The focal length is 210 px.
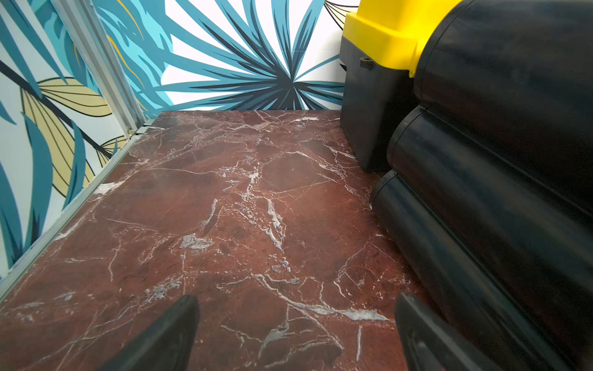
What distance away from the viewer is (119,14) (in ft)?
1.076

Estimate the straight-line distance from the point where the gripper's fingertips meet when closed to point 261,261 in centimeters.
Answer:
11.3

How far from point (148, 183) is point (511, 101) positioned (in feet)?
1.146

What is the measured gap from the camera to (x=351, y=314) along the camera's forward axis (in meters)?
0.171

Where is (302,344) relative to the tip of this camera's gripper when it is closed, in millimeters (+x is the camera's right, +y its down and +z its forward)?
(5, 62, 61)

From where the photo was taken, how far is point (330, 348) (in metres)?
0.155

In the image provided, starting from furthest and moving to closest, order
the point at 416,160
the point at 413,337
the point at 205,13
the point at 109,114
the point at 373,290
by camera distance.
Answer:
1. the point at 109,114
2. the point at 205,13
3. the point at 373,290
4. the point at 416,160
5. the point at 413,337

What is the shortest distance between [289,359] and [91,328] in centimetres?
15.5

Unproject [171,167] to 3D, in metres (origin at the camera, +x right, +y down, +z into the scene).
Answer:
(-0.179, -0.023, 0.299)

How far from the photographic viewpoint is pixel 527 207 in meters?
0.108

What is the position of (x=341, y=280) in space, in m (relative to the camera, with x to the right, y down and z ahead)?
(0.042, 0.082, 0.191)

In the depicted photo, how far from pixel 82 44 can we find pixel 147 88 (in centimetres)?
9.4

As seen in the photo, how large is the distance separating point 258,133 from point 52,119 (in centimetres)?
28.4

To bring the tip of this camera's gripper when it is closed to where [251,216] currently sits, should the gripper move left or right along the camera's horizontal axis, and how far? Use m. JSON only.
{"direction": "left", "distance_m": 0.050}

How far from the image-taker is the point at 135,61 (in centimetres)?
36.8

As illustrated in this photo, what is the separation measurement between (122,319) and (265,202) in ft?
0.514

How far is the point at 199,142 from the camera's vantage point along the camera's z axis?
0.345 meters

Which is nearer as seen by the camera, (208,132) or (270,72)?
(208,132)

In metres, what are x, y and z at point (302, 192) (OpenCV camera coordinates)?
(0.010, 0.009, 0.269)

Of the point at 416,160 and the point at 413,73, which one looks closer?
the point at 416,160

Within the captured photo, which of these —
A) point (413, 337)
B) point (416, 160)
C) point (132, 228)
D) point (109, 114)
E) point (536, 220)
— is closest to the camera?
point (413, 337)

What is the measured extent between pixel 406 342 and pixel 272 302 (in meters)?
0.116

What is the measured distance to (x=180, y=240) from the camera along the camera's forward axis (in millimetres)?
216

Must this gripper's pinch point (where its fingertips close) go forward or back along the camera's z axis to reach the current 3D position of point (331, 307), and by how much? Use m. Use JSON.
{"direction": "forward", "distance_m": 0.079}

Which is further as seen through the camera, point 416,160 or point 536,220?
point 416,160

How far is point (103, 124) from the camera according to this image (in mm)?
368

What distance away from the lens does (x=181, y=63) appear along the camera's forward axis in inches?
14.78
